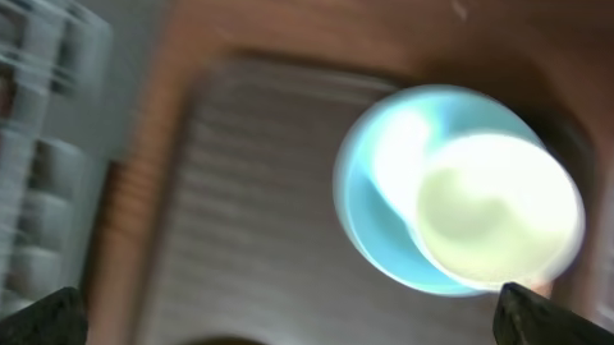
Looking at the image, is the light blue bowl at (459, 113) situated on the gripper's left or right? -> right
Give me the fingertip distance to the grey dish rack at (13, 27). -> 420 mm
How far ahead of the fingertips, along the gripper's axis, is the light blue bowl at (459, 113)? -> 174 mm
